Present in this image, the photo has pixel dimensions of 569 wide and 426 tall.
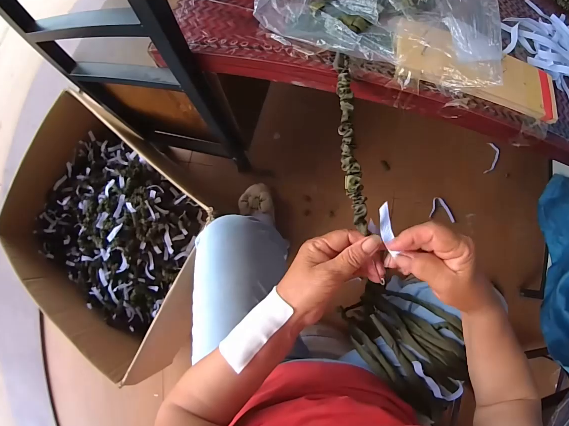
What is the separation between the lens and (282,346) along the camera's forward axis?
298mm

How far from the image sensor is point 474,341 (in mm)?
270

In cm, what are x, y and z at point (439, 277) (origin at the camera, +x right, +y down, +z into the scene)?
(13.8, 6.1, 25.1)

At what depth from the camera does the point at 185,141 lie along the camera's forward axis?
764mm

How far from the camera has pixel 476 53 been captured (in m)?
0.264

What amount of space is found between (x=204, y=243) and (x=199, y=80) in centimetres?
22.6

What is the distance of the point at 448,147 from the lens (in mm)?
819

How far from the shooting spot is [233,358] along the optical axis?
285 millimetres

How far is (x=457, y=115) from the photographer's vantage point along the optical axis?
0.326m

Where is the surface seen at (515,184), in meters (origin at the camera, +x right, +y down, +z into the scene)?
(0.736, -0.085, 0.789)

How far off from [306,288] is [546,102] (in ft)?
1.323

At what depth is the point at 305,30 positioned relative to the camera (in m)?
0.326

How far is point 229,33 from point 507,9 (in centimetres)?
44.6

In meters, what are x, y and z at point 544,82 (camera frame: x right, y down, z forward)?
(0.361, -0.188, 0.294)

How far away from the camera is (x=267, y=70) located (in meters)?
0.351

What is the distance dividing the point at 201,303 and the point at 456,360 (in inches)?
15.08

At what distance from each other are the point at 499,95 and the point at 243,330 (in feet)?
1.341
